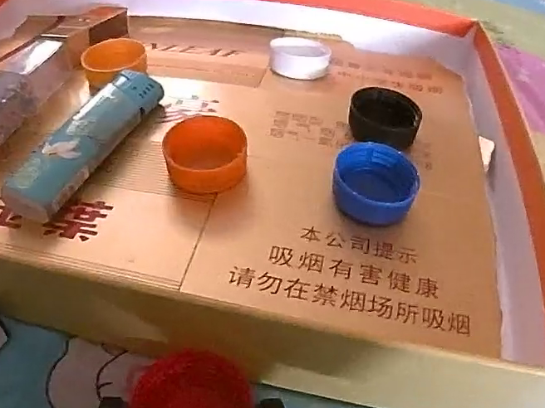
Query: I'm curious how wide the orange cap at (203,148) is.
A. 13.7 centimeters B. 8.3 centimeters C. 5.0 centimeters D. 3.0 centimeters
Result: D. 3.0 centimeters
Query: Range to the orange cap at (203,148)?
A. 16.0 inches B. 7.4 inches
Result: B. 7.4 inches
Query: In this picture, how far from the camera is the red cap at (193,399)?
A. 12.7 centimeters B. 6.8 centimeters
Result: A. 12.7 centimeters
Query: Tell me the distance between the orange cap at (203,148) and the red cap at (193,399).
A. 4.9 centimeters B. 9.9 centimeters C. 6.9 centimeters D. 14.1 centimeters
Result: B. 9.9 centimeters
